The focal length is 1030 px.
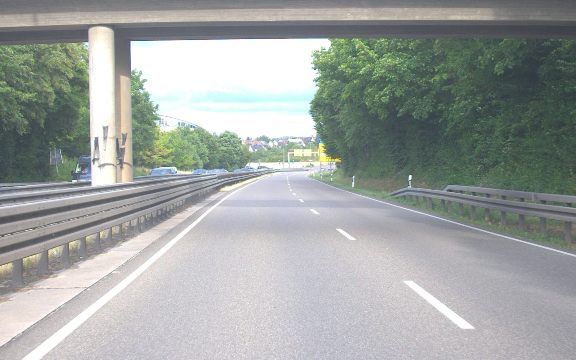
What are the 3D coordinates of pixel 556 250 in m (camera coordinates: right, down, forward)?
(4.95, 1.34, 18.83)

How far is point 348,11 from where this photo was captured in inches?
916

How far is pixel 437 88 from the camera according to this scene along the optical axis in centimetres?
5865

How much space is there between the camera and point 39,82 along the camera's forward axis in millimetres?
52562

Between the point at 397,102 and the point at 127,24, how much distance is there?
43.8 meters

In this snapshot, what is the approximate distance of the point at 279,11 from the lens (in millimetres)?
23349

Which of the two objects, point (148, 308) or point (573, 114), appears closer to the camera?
point (148, 308)

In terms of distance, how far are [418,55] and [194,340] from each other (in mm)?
47785

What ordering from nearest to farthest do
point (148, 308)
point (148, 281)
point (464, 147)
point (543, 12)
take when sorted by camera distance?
point (148, 308), point (148, 281), point (543, 12), point (464, 147)

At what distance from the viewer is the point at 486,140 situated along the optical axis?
170 ft

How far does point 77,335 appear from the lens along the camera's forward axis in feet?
30.1

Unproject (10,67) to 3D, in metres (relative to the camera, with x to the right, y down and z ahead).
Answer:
(-12.80, -5.00, 47.65)

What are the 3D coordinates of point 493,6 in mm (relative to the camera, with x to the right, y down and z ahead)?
(4626, -3762, 22951)

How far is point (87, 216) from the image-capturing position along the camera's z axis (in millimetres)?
15101

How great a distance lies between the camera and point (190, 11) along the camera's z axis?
77.0 ft

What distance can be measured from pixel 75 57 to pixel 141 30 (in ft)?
121

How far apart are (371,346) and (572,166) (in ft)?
97.7

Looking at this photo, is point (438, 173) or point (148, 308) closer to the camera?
point (148, 308)

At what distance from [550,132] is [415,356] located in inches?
1342

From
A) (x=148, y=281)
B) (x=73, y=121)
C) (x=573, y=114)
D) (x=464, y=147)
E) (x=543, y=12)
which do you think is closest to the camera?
(x=148, y=281)

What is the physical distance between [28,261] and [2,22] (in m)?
12.5

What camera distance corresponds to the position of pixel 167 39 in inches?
1060

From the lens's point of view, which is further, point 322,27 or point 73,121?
point 73,121
